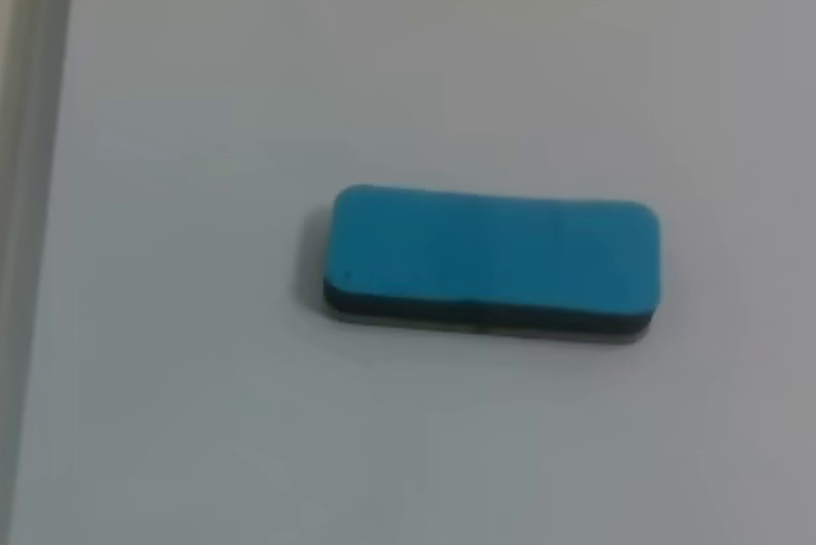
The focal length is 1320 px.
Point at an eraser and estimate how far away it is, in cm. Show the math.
Position in the image: (493, 261)
Endpoints: (327, 251), (660, 272)
Span in pixels = √((660 − 327)² + (272 − 251)²) = 334 px
Physical span ≈ 10.1 cm
Distance = focal length × physical span / span in pixels = 1320 × 10.1 / 334 = 39.9 cm
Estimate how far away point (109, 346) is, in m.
0.423
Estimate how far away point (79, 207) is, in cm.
45.0
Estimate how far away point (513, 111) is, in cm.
45.8
